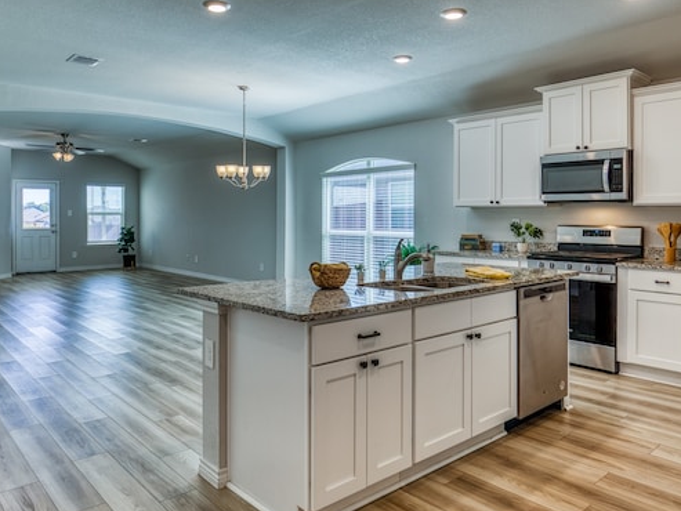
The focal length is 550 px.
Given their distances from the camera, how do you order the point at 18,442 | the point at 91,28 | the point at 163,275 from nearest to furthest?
the point at 18,442 < the point at 91,28 < the point at 163,275

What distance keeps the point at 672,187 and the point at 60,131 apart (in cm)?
874

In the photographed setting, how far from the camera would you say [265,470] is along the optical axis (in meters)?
2.29

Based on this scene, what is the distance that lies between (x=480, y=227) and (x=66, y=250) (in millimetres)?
9989

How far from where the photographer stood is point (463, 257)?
5.44 meters

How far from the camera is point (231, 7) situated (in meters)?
3.62

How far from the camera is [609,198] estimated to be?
4420mm

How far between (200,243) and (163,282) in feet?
3.99

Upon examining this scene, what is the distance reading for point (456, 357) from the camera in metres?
2.70

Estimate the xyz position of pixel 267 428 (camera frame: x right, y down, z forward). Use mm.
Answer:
(-306, 725, 2267)

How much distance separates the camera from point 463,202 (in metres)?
5.59

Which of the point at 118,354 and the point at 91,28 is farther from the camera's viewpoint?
the point at 118,354

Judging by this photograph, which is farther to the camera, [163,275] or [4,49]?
[163,275]

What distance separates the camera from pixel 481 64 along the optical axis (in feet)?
15.7

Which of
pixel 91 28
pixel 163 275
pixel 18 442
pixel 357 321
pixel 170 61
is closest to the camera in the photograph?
pixel 357 321

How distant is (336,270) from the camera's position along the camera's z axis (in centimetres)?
263

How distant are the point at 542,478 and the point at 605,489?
274 mm

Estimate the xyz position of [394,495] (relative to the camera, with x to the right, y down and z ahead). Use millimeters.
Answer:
(243, 1080, 2435)

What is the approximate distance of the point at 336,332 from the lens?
2122mm

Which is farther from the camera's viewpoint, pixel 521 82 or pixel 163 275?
pixel 163 275

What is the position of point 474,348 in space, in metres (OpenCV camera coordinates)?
(0.69, 0.48, 2.81)

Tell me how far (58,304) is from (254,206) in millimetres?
3432

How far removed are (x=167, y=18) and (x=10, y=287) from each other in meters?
7.56
